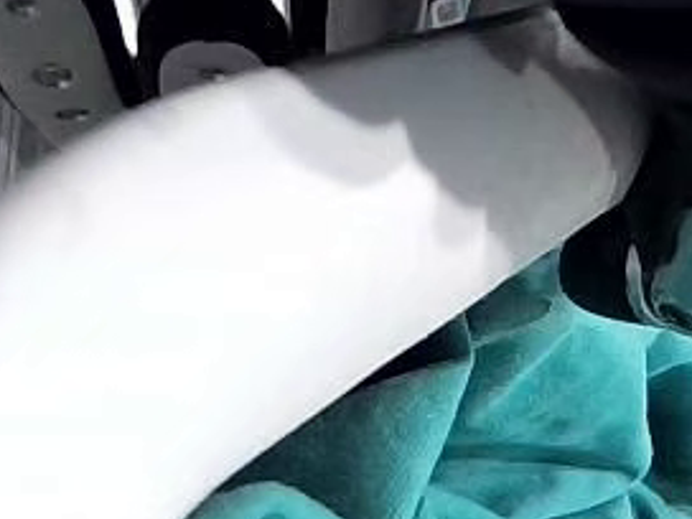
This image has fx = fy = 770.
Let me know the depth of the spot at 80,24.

Estimated at 9.1 centimeters.

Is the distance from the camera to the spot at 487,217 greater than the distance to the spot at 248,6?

no

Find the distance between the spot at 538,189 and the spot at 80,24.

approx 5.7 centimeters

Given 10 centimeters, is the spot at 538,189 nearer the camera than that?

yes

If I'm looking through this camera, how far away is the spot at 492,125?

About 6.9 centimeters.

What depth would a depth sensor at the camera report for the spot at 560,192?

Maybe 7.5 centimeters.

